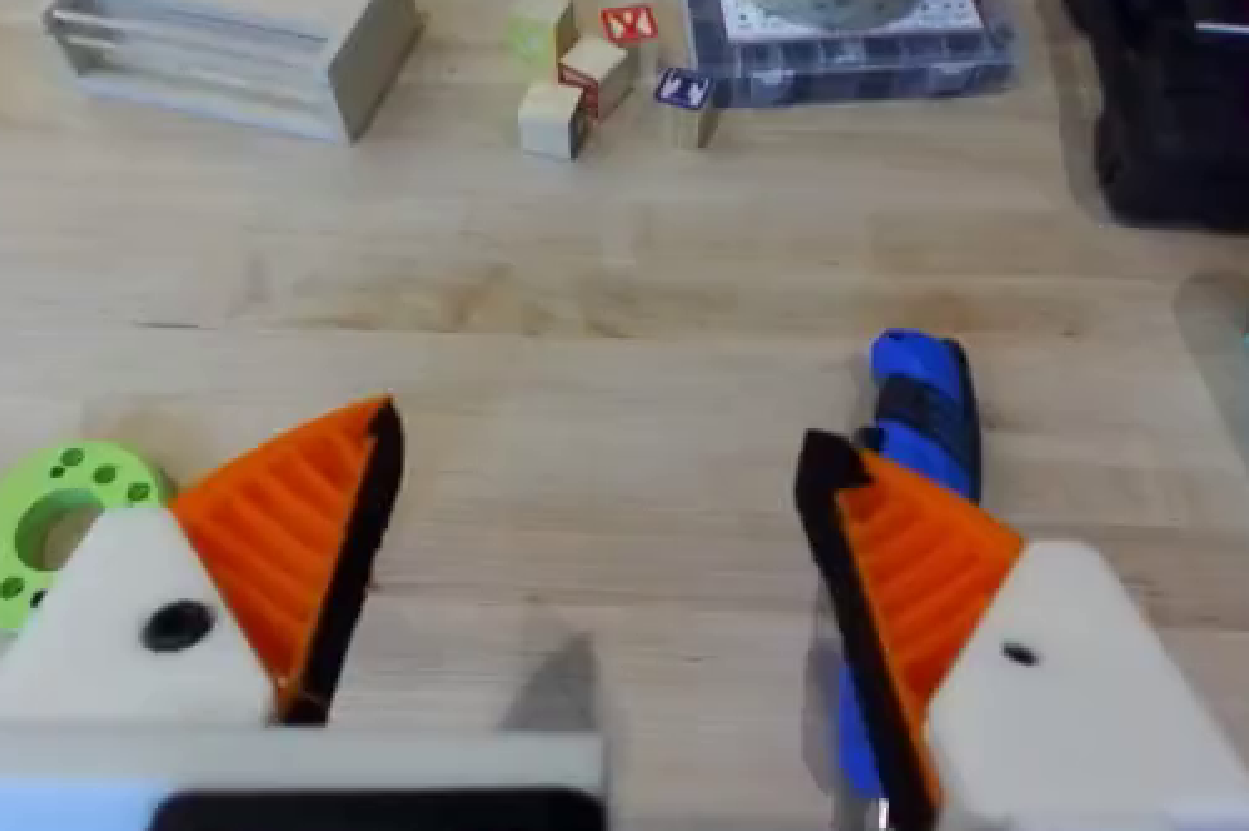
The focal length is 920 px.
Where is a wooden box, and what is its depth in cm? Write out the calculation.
Pixel: (259, 36)
Endpoints: (61, 45), (411, 45)
Span in pixels = 411 - 61 = 350 px
Physical span: about 20.2 cm
Distance = focal length * physical span / span in pixels = 920 * 20.2 / 350 = 53.1 cm
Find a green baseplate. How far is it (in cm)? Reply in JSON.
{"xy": [81, 474], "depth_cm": 40.6}
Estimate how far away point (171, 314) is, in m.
0.472
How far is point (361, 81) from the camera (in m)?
0.524
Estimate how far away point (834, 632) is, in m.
0.386
